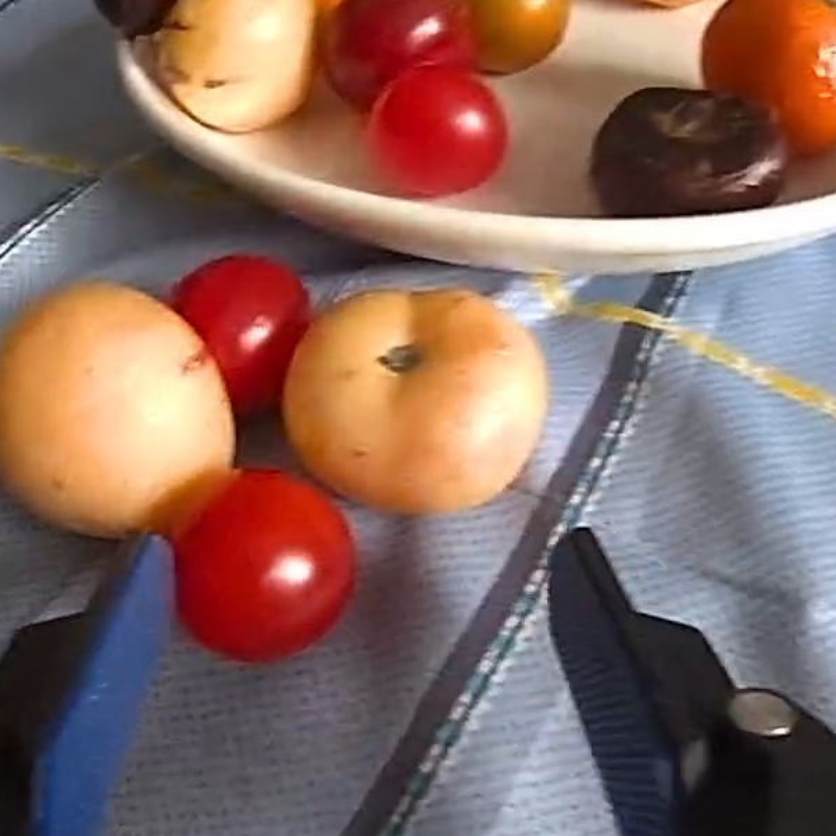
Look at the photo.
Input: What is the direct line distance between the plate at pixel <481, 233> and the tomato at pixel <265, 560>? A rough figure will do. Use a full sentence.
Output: The direct distance between the plate at pixel <481, 233> and the tomato at pixel <265, 560> works out to 7 centimeters.
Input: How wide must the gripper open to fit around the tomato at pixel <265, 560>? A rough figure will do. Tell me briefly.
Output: Measured across, the tomato at pixel <265, 560> comes to 3 centimeters.
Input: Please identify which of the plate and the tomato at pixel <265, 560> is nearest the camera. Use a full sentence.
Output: Looking at the plate and the tomato at pixel <265, 560>, the camera sits closer to the tomato.
